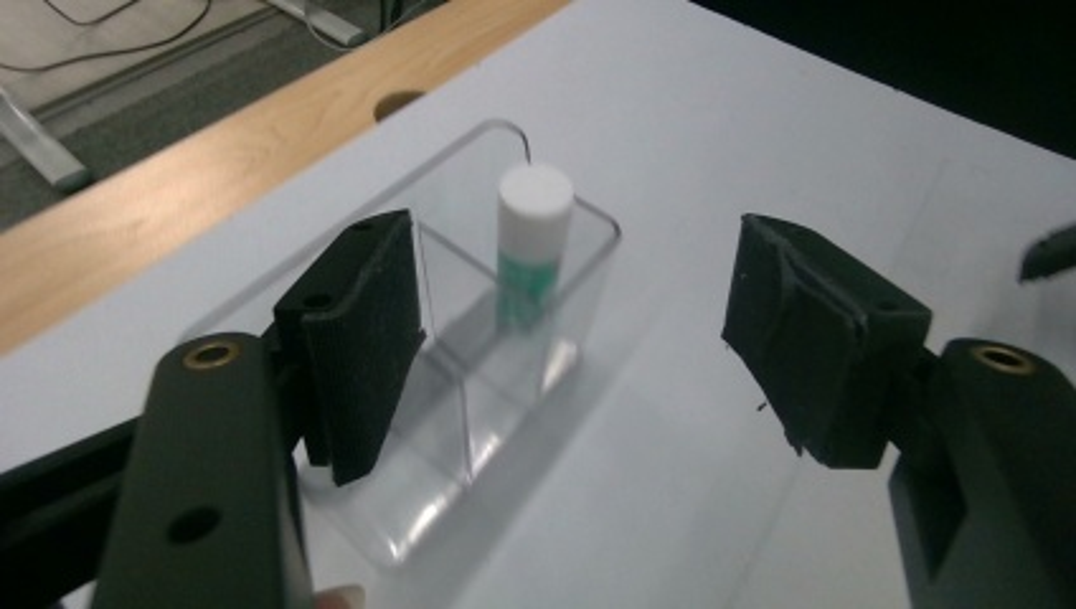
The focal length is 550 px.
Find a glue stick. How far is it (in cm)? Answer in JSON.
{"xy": [536, 183], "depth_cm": 18.9}
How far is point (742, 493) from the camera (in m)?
0.229
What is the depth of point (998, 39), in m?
0.418
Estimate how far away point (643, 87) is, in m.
0.387
